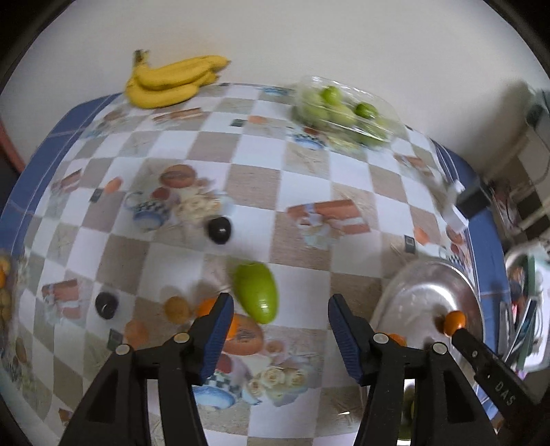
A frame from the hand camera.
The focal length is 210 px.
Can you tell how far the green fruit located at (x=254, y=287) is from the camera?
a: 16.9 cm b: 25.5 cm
a
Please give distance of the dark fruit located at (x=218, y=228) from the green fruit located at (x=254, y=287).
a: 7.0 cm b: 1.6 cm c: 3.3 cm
a
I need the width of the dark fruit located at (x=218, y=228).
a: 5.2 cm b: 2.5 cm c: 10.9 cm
b
